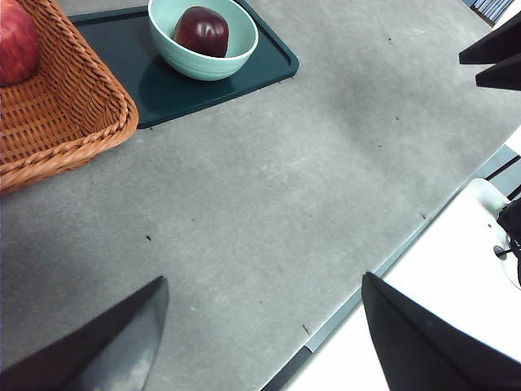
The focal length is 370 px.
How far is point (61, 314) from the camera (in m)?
0.27
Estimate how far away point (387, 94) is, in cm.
56.1
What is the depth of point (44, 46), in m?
0.34
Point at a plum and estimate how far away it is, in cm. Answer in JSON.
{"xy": [204, 31], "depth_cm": 39.4}
